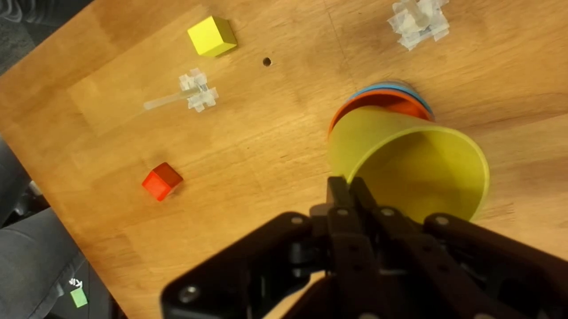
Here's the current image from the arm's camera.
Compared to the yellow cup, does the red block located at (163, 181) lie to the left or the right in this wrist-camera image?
left

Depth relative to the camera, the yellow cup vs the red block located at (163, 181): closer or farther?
closer

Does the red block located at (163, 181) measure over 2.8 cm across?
yes

